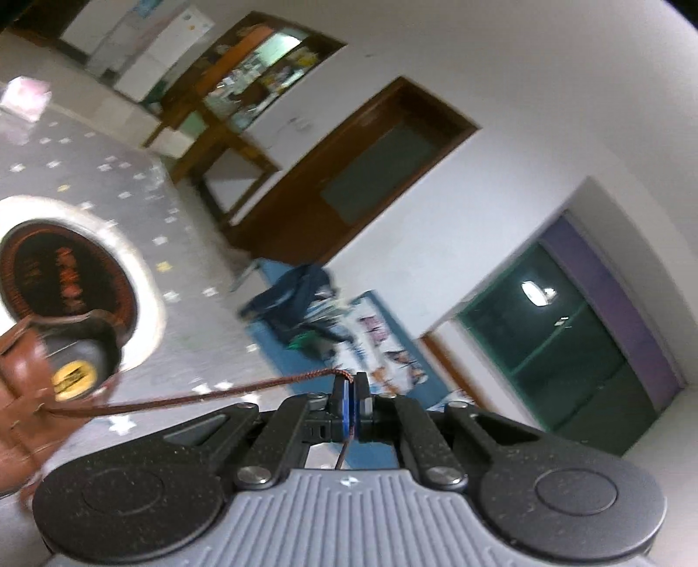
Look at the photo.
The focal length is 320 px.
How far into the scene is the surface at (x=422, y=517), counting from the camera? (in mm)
The depth is 44mm.
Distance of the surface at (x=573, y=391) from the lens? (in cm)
I'd say 214.7cm.
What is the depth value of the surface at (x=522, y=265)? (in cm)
About 240.1cm.
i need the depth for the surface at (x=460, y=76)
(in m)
That's 2.028m.
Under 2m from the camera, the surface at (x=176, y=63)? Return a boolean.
false
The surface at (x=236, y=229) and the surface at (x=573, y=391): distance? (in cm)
I get 315.7cm.
